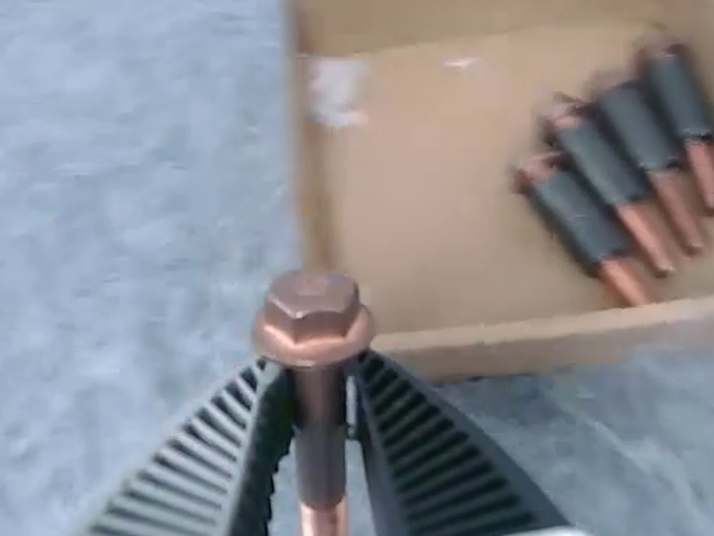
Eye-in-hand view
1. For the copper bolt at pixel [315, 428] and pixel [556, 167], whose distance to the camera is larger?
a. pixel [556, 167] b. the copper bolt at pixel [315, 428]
a.
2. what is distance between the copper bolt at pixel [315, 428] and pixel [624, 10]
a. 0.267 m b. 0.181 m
a.
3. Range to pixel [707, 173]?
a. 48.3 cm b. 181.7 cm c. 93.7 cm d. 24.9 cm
d.
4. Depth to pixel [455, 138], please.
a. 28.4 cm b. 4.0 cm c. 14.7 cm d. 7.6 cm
a.
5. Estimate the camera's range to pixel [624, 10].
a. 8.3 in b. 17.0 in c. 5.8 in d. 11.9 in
d.
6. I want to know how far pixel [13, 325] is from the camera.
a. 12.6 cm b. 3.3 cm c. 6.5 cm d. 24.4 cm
d.
